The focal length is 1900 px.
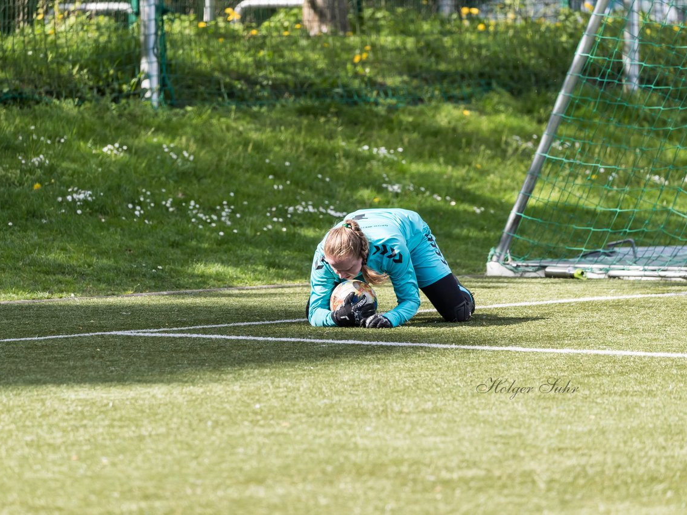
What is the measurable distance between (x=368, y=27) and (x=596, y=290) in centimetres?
1556

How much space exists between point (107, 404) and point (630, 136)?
2218 centimetres

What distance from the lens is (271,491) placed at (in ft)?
16.8

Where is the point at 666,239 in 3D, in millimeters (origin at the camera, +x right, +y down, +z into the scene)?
(3916, -223, 23068)

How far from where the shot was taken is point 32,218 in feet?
62.9

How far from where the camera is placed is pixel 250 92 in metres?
26.7

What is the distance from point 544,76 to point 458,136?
12.1 feet

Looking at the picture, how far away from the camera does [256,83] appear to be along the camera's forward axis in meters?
27.0

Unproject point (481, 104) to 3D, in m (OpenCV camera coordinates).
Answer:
(2.14, -2.37, 29.46)

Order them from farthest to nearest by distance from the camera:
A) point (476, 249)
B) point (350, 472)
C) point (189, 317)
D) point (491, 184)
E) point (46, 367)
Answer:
point (491, 184)
point (476, 249)
point (189, 317)
point (46, 367)
point (350, 472)

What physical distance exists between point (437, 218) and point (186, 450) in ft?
56.5

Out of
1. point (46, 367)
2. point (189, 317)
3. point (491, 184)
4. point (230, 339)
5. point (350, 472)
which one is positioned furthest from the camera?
point (491, 184)

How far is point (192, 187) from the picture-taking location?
71.5 ft

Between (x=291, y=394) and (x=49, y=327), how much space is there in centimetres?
457

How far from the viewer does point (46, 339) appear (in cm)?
1067

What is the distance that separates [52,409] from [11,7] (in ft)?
55.0

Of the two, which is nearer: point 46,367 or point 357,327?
point 46,367

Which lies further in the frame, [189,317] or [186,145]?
[186,145]

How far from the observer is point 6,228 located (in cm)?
1851

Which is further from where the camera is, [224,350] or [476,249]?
[476,249]

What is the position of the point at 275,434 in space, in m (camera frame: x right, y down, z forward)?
(-0.22, 0.58, 6.23)

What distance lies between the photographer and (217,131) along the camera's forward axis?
79.9ft

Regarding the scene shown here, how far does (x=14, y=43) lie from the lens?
2306 centimetres
